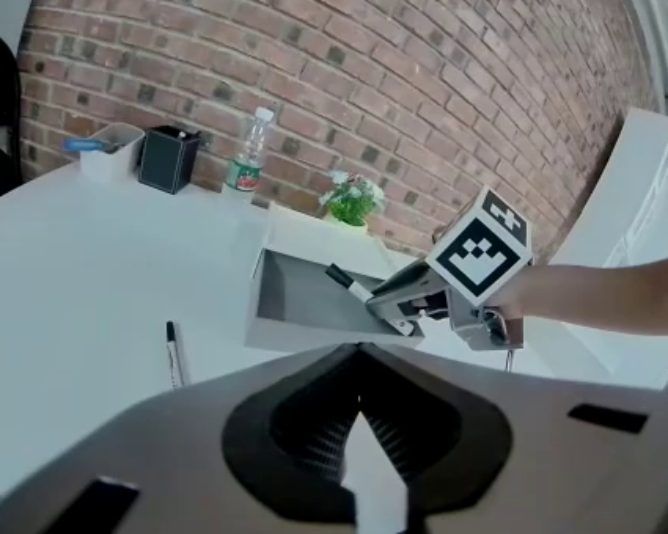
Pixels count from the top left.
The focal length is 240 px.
[INFO] deeper object, pixel x=341, y=51 vs pixel x=536, y=373: Pixel x=536, y=373
[INFO] lens-to-pixel x=444, y=380 distance: 7.1 centimetres
[INFO] estimated depth of pixel x=472, y=187: 67.6 centimetres
